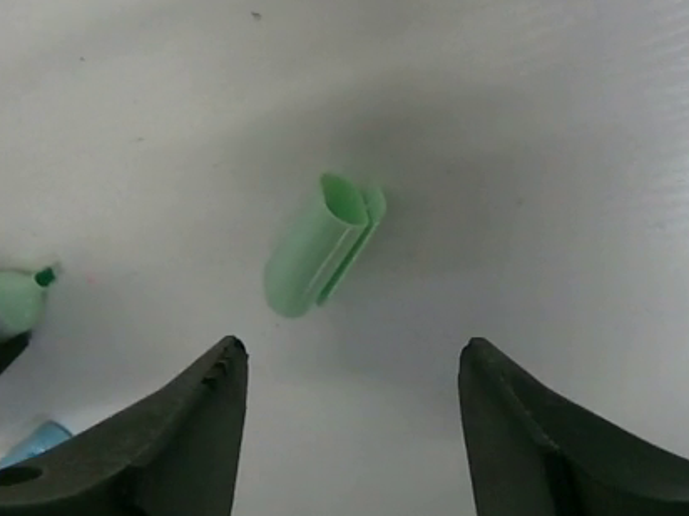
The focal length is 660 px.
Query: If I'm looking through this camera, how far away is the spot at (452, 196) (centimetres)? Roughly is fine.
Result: ~18 centimetres
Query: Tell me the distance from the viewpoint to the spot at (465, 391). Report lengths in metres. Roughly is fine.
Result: ~0.13 metres
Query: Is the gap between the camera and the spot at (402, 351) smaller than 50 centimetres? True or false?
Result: True
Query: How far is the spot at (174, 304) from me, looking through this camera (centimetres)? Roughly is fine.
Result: ~23 centimetres
